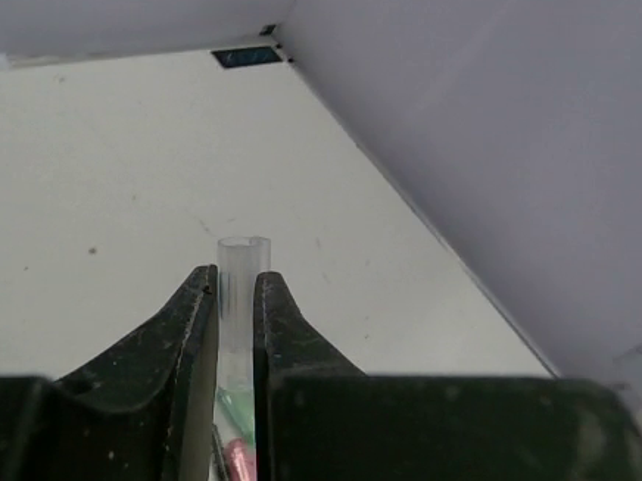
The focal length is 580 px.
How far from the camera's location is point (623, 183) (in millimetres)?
623

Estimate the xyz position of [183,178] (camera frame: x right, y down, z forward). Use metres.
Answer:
(-0.137, -0.062, 0.563)

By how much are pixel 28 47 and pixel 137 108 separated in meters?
0.129

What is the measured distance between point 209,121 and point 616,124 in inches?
16.57

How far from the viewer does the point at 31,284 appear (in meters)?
0.424

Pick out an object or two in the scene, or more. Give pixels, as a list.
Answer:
- clear tube (242, 255)

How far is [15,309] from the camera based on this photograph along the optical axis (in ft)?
1.335

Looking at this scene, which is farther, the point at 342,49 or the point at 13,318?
the point at 342,49

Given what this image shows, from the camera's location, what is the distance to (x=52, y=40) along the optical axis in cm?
57.6

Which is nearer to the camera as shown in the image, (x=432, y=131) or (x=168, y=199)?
(x=168, y=199)

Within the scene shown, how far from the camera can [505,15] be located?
2.101 ft

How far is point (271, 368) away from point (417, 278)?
582 mm

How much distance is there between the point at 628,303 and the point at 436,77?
332mm

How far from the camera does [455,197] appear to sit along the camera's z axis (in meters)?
0.748

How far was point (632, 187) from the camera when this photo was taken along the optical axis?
61.8cm

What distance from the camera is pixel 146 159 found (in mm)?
552

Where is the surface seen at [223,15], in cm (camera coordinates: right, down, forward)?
(-12.7, -29.2, 72.9)
